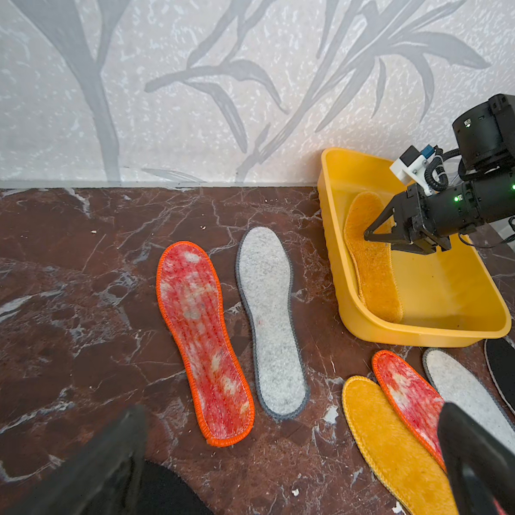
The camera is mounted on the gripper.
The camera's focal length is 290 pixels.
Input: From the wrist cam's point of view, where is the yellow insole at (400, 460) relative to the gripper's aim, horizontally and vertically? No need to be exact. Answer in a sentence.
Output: Move the gripper 4 inches to the right and 9 inches down.
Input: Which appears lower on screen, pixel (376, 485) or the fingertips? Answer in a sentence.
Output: In the picture, pixel (376, 485) appears lower than the fingertips.
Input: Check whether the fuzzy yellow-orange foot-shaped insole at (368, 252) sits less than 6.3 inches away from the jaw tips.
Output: no
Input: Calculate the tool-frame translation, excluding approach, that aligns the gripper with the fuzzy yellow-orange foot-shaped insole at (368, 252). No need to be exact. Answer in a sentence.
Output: The sideways and vertical offset from the gripper's axis to the fuzzy yellow-orange foot-shaped insole at (368, 252) is 5 inches to the right and 5 inches down.
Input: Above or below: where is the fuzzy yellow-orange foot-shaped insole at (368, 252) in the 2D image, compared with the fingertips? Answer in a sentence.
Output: The fuzzy yellow-orange foot-shaped insole at (368, 252) appears above the fingertips in the 2D image.
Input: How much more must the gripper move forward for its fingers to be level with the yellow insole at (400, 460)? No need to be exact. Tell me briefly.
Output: 5 inches or so.
